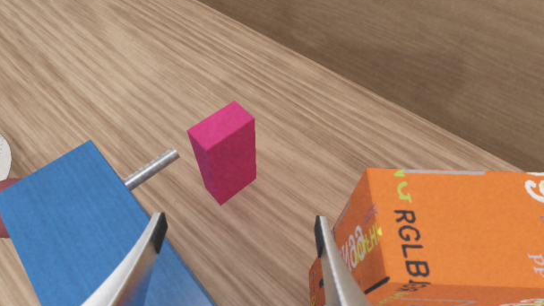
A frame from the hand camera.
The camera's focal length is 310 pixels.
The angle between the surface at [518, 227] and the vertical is 90 deg.
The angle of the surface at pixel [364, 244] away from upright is 0 deg.
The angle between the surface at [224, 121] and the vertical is 90 deg.
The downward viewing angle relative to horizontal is 57 deg.
